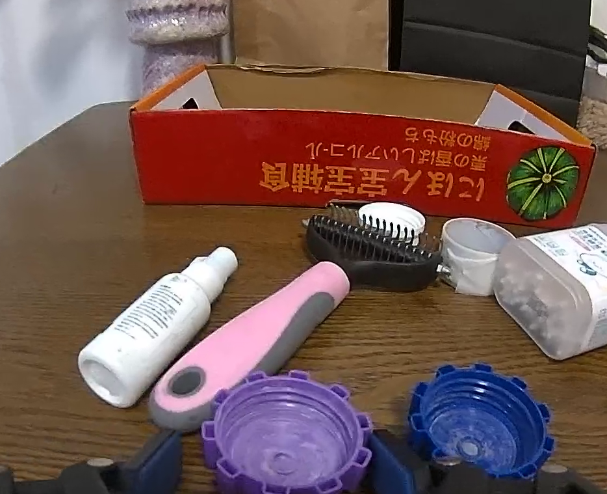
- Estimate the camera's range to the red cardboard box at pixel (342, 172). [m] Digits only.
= 0.318
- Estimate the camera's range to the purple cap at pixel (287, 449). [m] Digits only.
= 0.138
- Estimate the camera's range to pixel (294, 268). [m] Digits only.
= 0.266
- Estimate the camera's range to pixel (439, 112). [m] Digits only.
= 0.512
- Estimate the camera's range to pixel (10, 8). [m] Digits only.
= 0.620
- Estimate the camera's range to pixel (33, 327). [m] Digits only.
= 0.213
